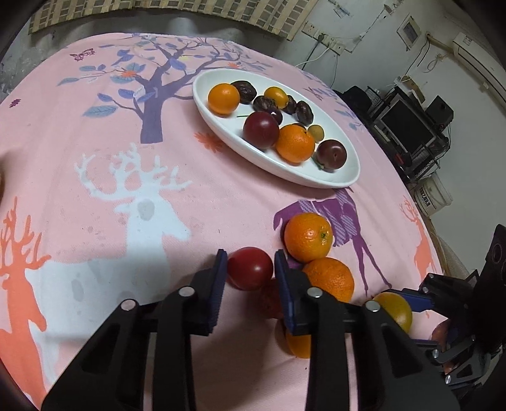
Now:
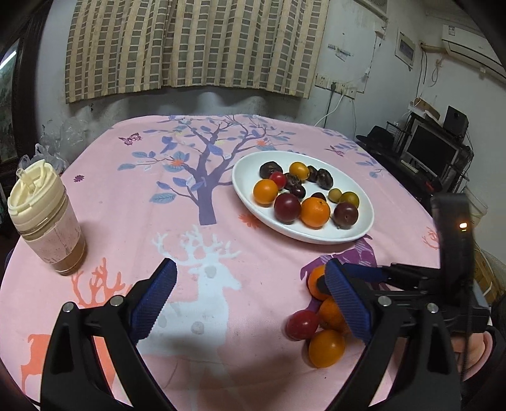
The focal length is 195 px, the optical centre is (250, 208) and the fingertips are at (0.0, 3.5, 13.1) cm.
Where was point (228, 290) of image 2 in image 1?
[171, 239]
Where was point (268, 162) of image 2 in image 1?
[240, 81]
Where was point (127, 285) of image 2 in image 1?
[36, 235]
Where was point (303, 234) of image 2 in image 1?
[280, 164]
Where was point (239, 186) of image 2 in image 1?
[199, 97]
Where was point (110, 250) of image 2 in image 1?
[23, 185]
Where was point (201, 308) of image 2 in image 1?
[131, 269]
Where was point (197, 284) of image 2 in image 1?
[126, 230]
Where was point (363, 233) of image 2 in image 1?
[350, 182]
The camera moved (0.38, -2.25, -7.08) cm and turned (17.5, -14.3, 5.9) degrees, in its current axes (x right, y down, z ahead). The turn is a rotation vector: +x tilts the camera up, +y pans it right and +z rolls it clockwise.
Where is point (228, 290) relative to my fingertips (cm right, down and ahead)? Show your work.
Same point in image 1: (171, 239)
Lens distortion: too large to triangulate
Depth by eye: about 19.3 cm
Right of the camera: about -2.3 cm
Down from the camera: about 8.7 cm
From the fingertips = (right, down, depth) - fingertips = (-2.3, 8.7, 19.3) - (0.0, 3.5, 13.1) = (-2.3, 5.2, 6.2) cm
Would closing now pinch that exact spot? no
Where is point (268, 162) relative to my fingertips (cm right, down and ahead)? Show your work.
Same point in image 1: (240, 81)
Lens distortion: too large to triangulate
Depth by eye: about 36.2 cm
Right of the camera = (x - centre x) * depth / focal length = (268 - 250) * 36.2 / 195 = 3.3 cm
Down from the camera = (y - centre y) * depth / focal length = (162 - 208) * 36.2 / 195 = -8.5 cm
From the fingertips = (right, down, depth) - fingertips = (3.3, -8.5, 36.2) - (0.0, 3.5, 13.1) = (3.3, -12.0, 23.1) cm
Would closing now pinch that exact spot? no
